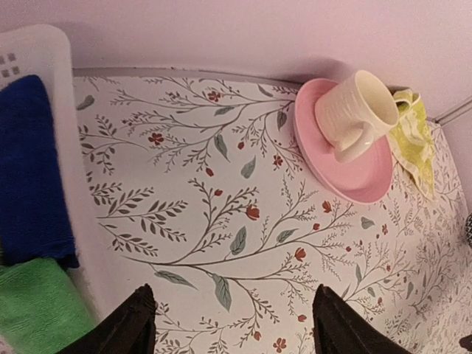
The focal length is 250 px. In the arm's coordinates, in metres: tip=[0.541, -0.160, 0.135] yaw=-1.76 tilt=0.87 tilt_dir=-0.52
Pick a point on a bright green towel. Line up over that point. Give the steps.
Bright green towel: pixel (45, 316)
Where the gripper would land: (180, 279)
Offset right in the image ≈ -0.102 m
Offset up in the image ≈ -0.031 m
Image right, in the arm's axes = (cos(yaw), sin(yaw)) = (cos(-1.76), sin(-1.76)) = (-0.188, -0.982)
Image up, in the arm's axes = (-sin(yaw), cos(yaw)) = (0.982, -0.188)
Move = offset right × image right + offset up × image up = -0.102 × (-0.188, -0.982) + (-0.031) × (0.982, -0.188) = (-0.011, 0.106) m
Target = tip + move = (0.541, -0.160) + (-0.011, 0.106) = (0.530, -0.054) m
Length of the move = √((-0.011)² + 0.106²) = 0.107 m
Lined up before the move (within 0.02 m)? 0.107 ≥ 0.02, so no
